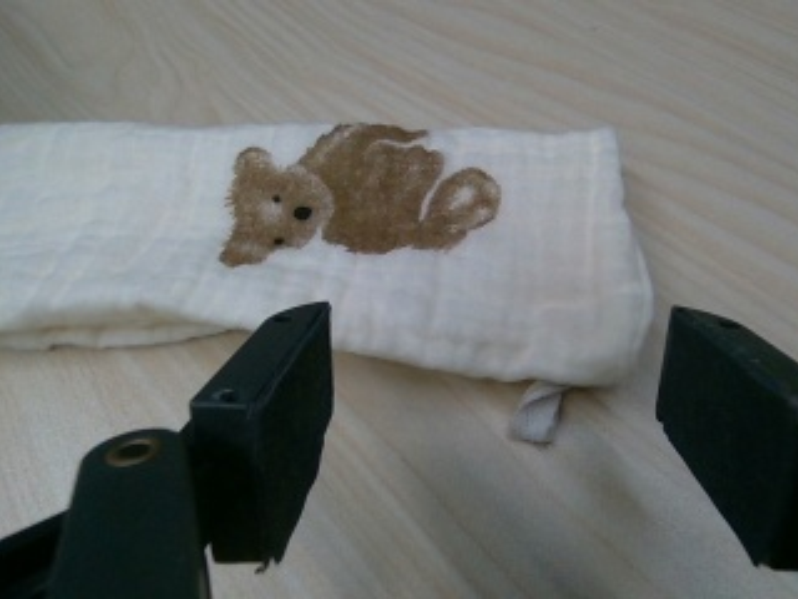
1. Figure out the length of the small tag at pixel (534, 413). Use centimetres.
About 1.5 cm
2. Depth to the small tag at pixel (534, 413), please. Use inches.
About 5.1 in
